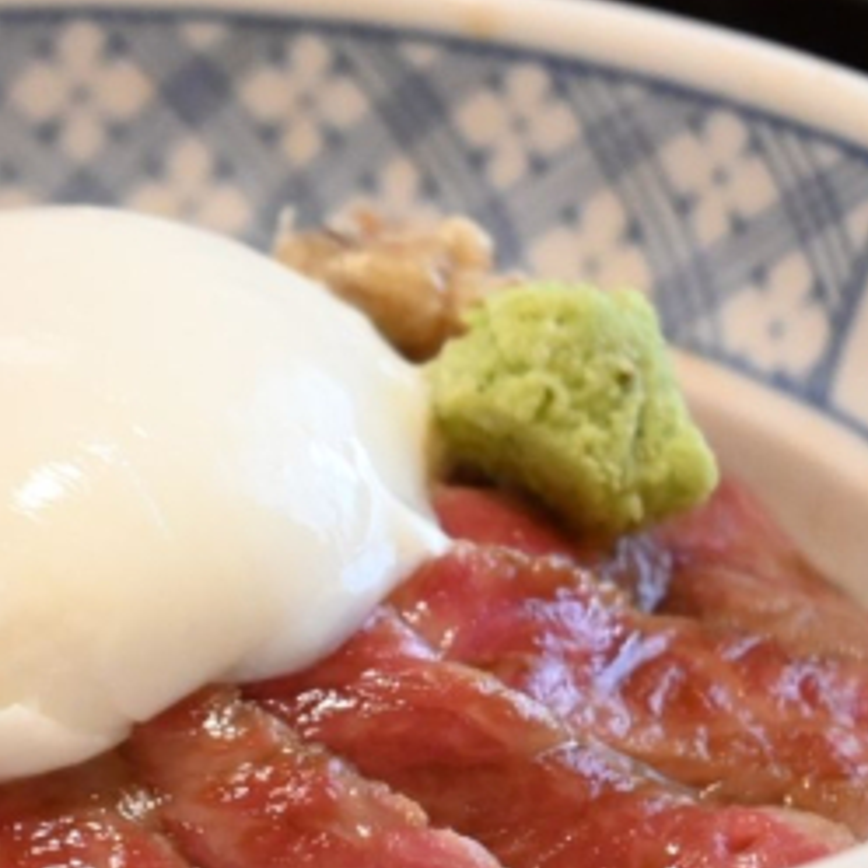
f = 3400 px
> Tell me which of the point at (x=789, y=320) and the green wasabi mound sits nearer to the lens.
the green wasabi mound
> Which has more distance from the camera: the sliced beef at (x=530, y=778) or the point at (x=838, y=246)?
the point at (x=838, y=246)
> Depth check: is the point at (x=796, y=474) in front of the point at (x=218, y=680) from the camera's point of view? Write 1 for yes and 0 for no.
0
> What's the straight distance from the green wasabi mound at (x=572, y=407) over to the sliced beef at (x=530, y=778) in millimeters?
~30 mm
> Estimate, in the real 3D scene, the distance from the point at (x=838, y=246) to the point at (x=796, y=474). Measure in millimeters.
~19 mm
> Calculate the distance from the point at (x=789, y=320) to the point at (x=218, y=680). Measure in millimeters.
~77 mm
